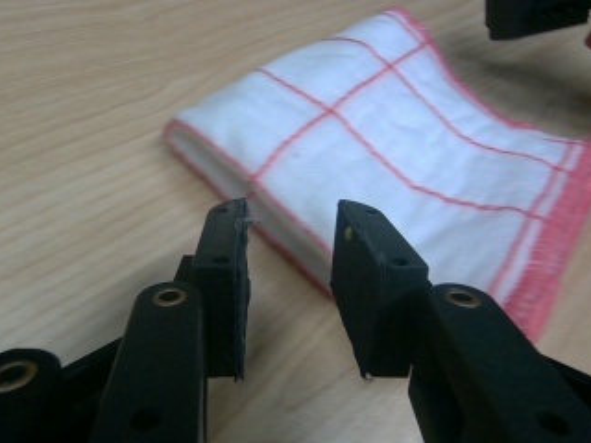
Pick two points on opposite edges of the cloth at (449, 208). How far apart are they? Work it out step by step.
True size ~ 13.3 cm
Edges: (252, 72), (557, 283)
Size in the image = sqrt((557 - 252)**2 + (283 - 72)**2) = 371 px
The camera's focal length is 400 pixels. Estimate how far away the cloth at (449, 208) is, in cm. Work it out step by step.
Depth = focal length * true size / size in the image = 400 * 13.3 / 371 = 14.3 cm
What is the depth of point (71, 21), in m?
0.19
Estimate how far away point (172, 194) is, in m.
0.15
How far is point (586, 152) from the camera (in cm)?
16.4
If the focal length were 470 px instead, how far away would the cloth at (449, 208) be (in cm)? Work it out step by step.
Depth = focal length * true size / size in the image = 470 * 13.3 / 371 = 16.8 cm
